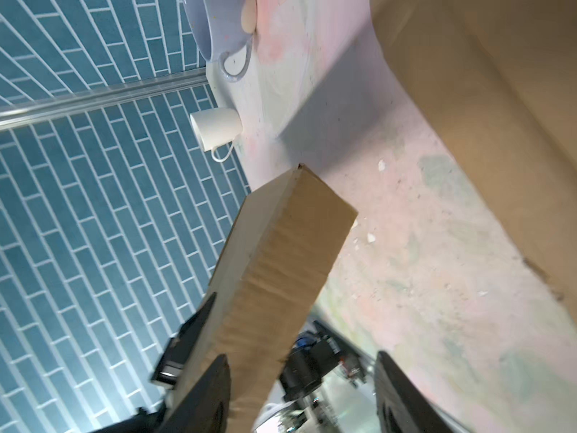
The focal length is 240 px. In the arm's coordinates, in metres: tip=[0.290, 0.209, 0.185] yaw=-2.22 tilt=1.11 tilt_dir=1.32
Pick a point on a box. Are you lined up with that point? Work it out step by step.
Box: at (293, 223)
Where the gripper would land if it went straight down: (534, 214)
Gap right in the picture ≈ -0.066 m
Gap up in the picture ≈ -0.004 m
Picture right, in the arm's axes = (cos(yaw), sin(yaw)) = (cos(-2.22), sin(-2.22)) = (-0.605, -0.797)
Picture up, in the arm's axes = (-sin(yaw), cos(yaw)) = (0.797, -0.605)
Move = gap right · picture right + gap up · picture up = -0.066 · (-0.605, -0.797) + (-0.004) · (0.797, -0.605) = (0.037, 0.055) m
Target = tip + move = (0.290, 0.209) + (0.037, 0.055) = (0.327, 0.264) m
Length of the move = √(0.037² + 0.055²) = 0.066 m
Lined up (within 0.02 m)? 0.066 ≥ 0.02, so no
